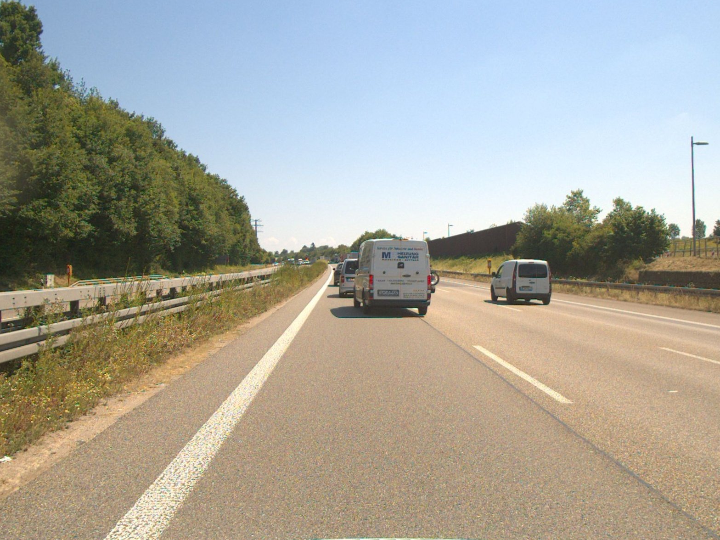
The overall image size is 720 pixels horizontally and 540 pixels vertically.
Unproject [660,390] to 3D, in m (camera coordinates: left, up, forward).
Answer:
(-3.86, -1.47, 9.55)

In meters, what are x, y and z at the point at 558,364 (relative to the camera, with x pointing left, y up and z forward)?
(-3.17, -1.44, 11.83)

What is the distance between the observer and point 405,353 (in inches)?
520

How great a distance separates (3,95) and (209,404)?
52455 millimetres

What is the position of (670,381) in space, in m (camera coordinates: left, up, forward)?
(-4.30, -1.47, 10.27)

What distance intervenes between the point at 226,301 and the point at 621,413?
12.8m

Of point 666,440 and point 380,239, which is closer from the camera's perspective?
point 666,440

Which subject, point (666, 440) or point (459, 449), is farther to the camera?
point (666, 440)

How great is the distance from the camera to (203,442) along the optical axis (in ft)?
21.4

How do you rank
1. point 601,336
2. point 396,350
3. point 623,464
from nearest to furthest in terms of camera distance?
1. point 623,464
2. point 396,350
3. point 601,336

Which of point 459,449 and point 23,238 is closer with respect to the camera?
point 459,449

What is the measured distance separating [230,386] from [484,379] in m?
3.43

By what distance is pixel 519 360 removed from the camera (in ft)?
40.5

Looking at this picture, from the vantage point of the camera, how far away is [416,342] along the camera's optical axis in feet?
49.2

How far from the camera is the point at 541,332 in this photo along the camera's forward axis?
17900 mm

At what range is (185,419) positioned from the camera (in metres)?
7.57

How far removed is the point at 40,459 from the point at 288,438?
2080 millimetres

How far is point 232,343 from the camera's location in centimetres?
1499

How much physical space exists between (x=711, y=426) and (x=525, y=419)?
5.97 feet

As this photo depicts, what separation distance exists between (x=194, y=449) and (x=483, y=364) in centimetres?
651

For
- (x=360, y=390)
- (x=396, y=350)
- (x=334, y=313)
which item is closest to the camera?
(x=360, y=390)

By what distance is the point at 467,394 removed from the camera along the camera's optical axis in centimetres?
906

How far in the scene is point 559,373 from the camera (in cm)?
1096
